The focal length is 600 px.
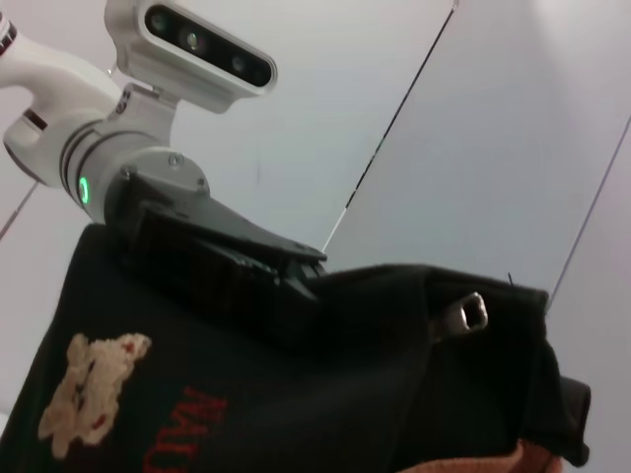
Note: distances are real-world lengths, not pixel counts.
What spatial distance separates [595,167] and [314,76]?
16.83 inches

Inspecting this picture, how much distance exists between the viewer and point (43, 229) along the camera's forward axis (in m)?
0.736

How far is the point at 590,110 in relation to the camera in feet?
2.470

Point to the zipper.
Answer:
[456,320]

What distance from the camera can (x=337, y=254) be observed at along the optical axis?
0.931 metres

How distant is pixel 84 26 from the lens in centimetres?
73.3

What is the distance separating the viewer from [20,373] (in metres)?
0.739

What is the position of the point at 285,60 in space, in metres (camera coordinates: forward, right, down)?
(0.888, -0.054, -0.263)

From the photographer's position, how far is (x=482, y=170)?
0.821 m

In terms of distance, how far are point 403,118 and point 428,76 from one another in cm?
8.7

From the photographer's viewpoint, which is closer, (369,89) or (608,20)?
(608,20)

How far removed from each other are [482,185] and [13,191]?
23.22 inches

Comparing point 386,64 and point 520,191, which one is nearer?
point 520,191

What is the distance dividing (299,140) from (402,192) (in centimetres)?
17.8

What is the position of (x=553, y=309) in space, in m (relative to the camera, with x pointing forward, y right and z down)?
(0.646, 0.249, 0.078)

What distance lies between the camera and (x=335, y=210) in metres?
0.966

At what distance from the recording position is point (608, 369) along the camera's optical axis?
1.889 feet
